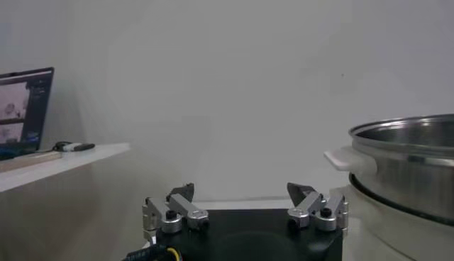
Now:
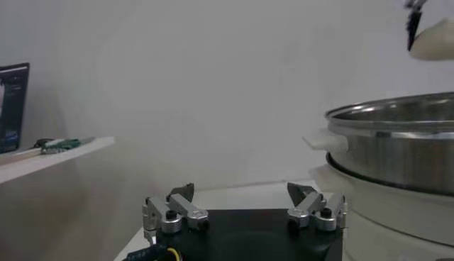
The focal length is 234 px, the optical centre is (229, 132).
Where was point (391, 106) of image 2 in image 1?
[423, 124]
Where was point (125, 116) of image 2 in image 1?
[141, 122]
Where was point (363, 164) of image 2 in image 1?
[392, 189]
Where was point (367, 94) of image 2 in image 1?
[392, 109]
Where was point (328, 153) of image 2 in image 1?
[352, 174]
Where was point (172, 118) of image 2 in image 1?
[187, 125]
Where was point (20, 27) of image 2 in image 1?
[48, 33]
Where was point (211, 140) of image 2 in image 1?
[225, 149]
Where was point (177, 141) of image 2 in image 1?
[192, 149]
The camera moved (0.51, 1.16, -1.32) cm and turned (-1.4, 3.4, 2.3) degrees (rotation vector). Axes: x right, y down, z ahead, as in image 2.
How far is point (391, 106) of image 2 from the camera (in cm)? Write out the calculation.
In image 1: (423, 124)
Lens distortion: small
Corrected for the turn = (423, 124) rotated by (1.4, -3.4, -2.3) degrees = (400, 112)
Shift in x = 400 - 391 = 9 px, too small to triangulate
Estimated depth: about 43.9 cm
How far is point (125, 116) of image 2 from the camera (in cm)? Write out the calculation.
In image 1: (141, 122)
Lens distortion: small
Corrected for the turn = (141, 122) rotated by (1.4, -3.4, -2.3) degrees = (124, 120)
Shift in y = 120 - 116 = 4 px, too small to triangulate
Estimated depth: about 70.3 cm
